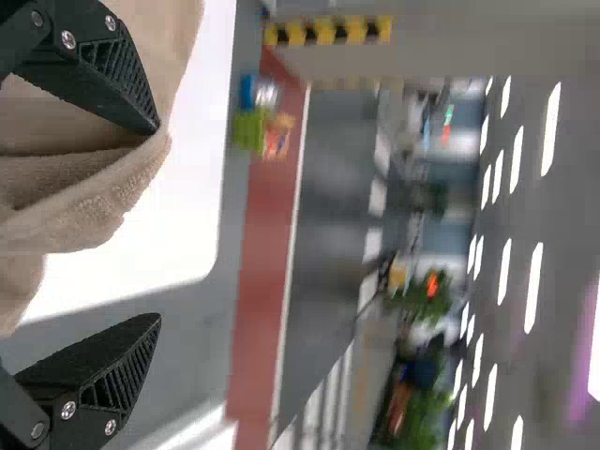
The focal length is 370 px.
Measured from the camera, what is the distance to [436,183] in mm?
13573

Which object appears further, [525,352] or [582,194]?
[525,352]

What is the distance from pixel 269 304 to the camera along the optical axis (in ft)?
9.371

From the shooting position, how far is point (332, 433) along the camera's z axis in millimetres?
5446

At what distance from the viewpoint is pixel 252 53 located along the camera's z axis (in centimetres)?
222.4

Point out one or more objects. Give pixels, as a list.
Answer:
- towel [84, 197]

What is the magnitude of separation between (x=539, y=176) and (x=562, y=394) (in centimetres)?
349.3

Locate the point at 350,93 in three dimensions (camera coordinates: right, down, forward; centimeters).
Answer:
(56.4, -159.9, 453.8)

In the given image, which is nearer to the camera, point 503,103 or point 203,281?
point 203,281

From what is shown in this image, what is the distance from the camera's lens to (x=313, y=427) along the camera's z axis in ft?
14.519

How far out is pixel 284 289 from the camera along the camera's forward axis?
313.4 cm

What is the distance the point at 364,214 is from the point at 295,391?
328.3 cm

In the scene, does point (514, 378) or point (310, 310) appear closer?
point (310, 310)

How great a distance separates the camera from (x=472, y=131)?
12.932 m

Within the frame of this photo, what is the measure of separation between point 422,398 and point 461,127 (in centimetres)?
923.8

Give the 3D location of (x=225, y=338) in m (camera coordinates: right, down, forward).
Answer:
(-0.482, 0.713, 2.256)

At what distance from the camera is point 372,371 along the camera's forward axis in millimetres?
8459

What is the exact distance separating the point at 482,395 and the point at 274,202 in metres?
8.186
